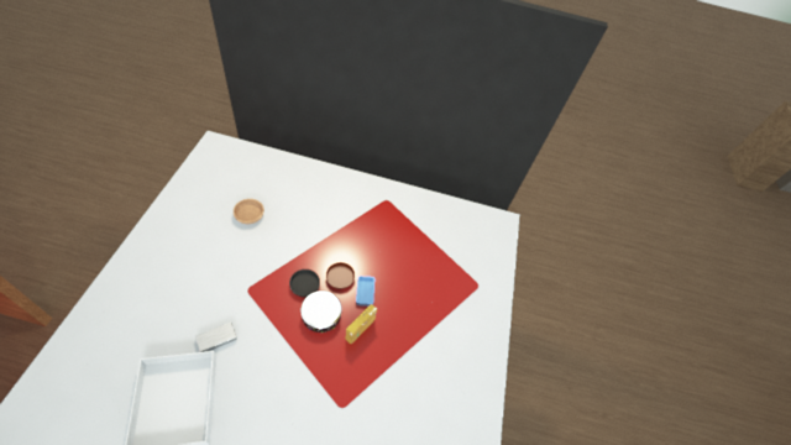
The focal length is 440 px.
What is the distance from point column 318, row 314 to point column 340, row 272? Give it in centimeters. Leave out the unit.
13.1
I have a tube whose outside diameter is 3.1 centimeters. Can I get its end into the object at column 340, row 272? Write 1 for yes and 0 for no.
1
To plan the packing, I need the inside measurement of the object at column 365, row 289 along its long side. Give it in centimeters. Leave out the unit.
6.2
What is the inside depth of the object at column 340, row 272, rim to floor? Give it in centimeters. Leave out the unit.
1.2
